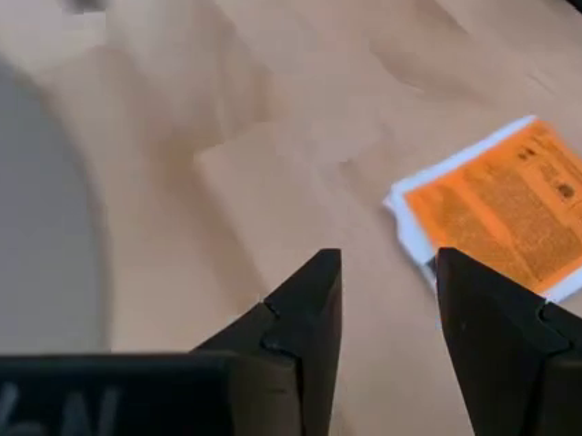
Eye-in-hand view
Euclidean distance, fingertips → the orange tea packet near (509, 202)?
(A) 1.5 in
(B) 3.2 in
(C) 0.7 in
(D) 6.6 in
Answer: B
